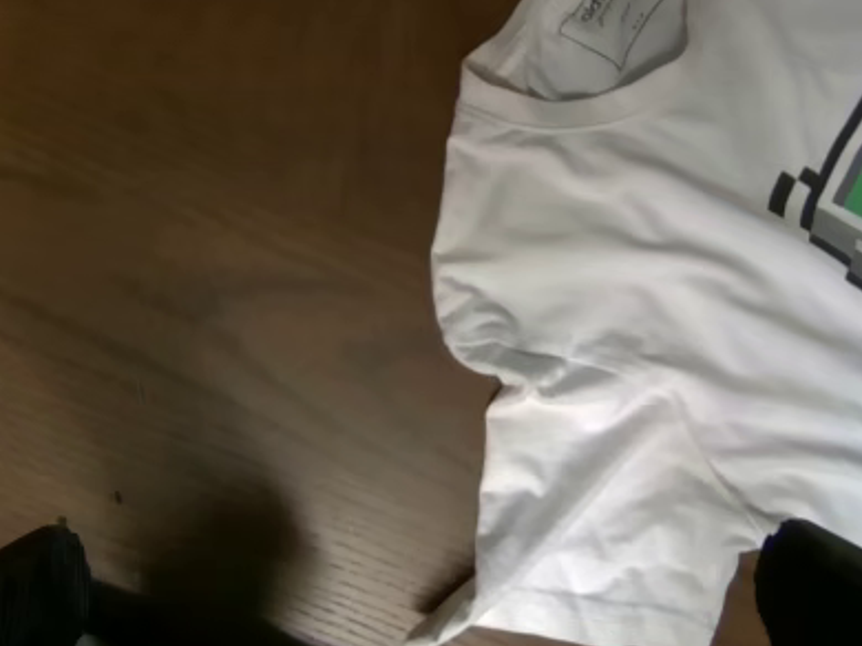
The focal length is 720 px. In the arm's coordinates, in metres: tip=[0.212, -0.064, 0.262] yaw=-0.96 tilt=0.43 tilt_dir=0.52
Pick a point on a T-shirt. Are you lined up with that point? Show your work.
T-shirt: pixel (781, 237)
Where the gripper would land: (399, 359)
Offset right in the image ≈ 0.190 m
Offset up in the image ≈ 0.064 m
Image right, in the arm's axes = (cos(yaw), sin(yaw)) = (cos(-0.96), sin(-0.96)) = (0.574, -0.819)
Image up, in the arm's axes = (-sin(yaw), cos(yaw)) = (0.819, 0.574)
Move = offset right × image right + offset up × image up = 0.190 × (0.574, -0.819) + 0.064 × (0.819, 0.574) = (0.161, -0.119) m
Target = tip + move = (0.212, -0.064) + (0.161, -0.119) = (0.373, -0.183) m
Length of the move = √(0.161² + (-0.119)²) = 0.200 m
Lined up (within 0.02 m)? 0.200 ≥ 0.02, so no
